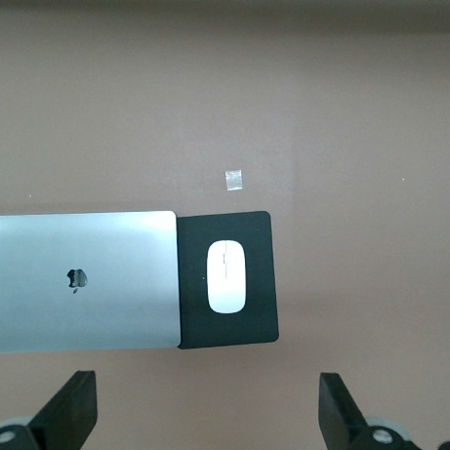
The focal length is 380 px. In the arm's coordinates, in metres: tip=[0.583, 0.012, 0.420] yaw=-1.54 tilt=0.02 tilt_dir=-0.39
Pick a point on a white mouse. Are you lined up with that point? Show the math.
White mouse: at (225, 254)
Where the gripper would land: (224, 259)
Gap right in the image ≈ 0.003 m
Gap up in the image ≈ 0.008 m
Image right, in the arm's axes = (cos(yaw), sin(yaw)) = (cos(-1.54), sin(-1.54)) = (0.031, -1.000)
Image up, in the arm's axes = (-sin(yaw), cos(yaw)) = (1.000, 0.031)
Move = gap right × image right + gap up × image up = 0.003 × (0.031, -1.000) + 0.008 × (1.000, 0.031) = (0.008, -0.003) m
Target = tip + move = (0.583, 0.012) + (0.008, -0.003) = (0.591, 0.009) m
Distance to move = √(0.008² + (-0.003)²) = 0.009 m
Lined up (within 0.02 m)? 0.009 < 0.02, so yes
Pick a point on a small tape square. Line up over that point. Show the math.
Small tape square: at (232, 176)
Where the gripper would land: (224, 259)
Gap right in the image ≈ 0.016 m
Gap up in the image ≈ 0.128 m
Image right, in the arm's axes = (cos(yaw), sin(yaw)) = (cos(-1.54), sin(-1.54)) = (0.031, -1.000)
Image up, in the arm's axes = (-sin(yaw), cos(yaw)) = (1.000, 0.031)
Move = gap right × image right + gap up × image up = 0.016 × (0.031, -1.000) + 0.128 × (1.000, 0.031) = (0.128, -0.012) m
Target = tip + move = (0.583, 0.012) + (0.128, -0.012) = (0.711, 0.000) m
Distance to move = √(0.128² + (-0.012)²) = 0.129 m
Lined up before moving (within 0.02 m)? 0.129 ≥ 0.02, so no
